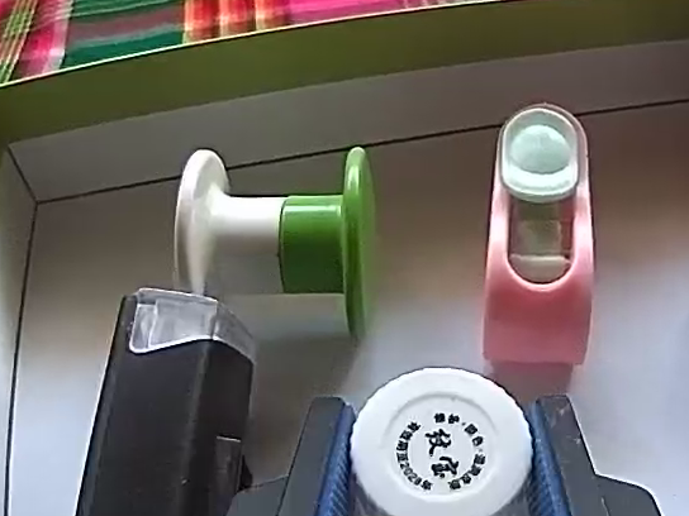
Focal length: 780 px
(1) In the picture, is moving to the pink-and-mint clip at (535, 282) from the centre a move away from or towards the right edge?
Solution: towards
(2) To make the centring error on the pink-and-mint clip worse, should the camera be rotated left or right?
Solution: left
